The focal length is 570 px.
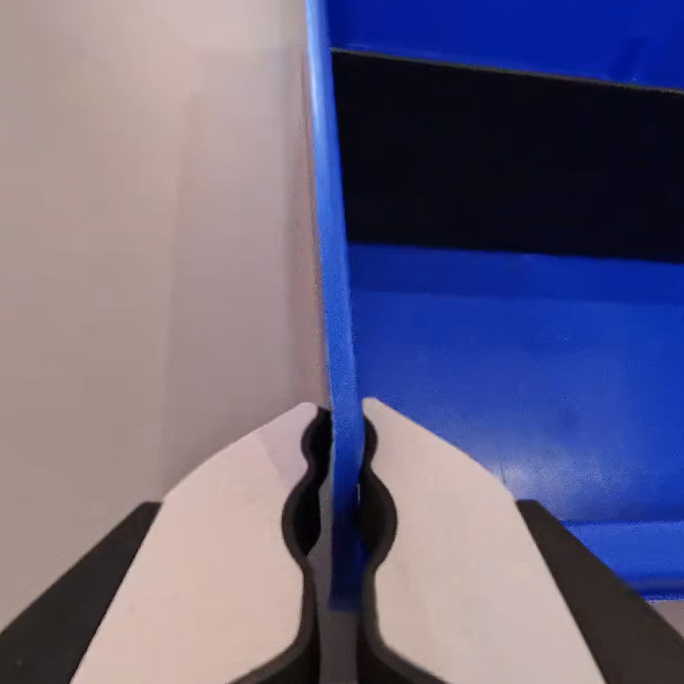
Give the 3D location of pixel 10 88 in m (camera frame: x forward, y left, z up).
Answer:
(0.271, 0.141, 0.103)

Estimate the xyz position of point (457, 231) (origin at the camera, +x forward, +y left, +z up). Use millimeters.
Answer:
(242, -47, 41)

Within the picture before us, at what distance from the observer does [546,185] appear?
22.6 cm

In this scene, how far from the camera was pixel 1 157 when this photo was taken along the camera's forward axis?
9.77 inches

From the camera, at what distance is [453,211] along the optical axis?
0.766ft

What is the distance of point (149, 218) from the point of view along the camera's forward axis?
241 millimetres

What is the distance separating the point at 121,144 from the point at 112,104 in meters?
0.025

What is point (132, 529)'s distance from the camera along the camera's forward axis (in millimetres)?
85

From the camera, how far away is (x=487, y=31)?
0.323 m

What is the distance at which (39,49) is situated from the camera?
0.288 m

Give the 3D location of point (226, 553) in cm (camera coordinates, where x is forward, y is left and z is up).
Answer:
(8.0, 1.7, -3.2)

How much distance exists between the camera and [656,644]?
0.064 metres

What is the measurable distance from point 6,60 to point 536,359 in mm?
263

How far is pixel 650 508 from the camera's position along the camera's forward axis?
0.196 m
